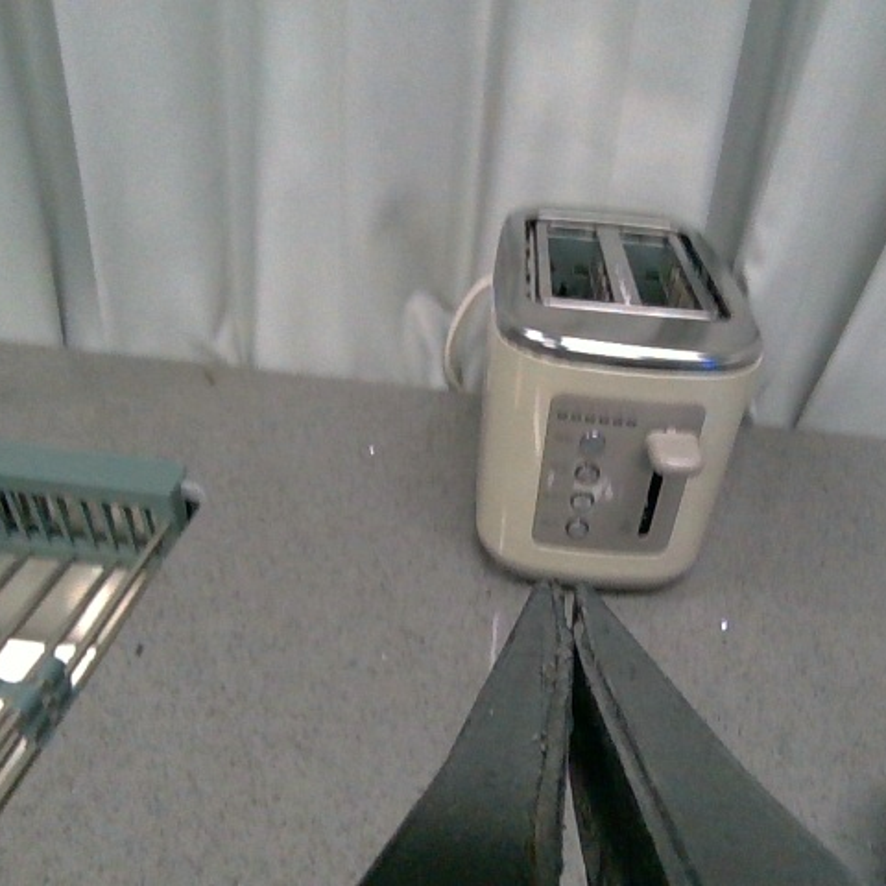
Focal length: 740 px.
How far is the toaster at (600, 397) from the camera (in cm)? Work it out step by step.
Physical size ≈ 14.5 cm
Edge pixels: (485, 385), (743, 414)
Size in pixels = √((743 − 485)² + (414 − 385)²) = 260 px
Distance = focal length × physical size / size in pixels = 740 × 14.5 / 260 = 41.3 cm
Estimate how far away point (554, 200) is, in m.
0.573
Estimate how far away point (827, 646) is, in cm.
46.0
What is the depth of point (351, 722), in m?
0.394
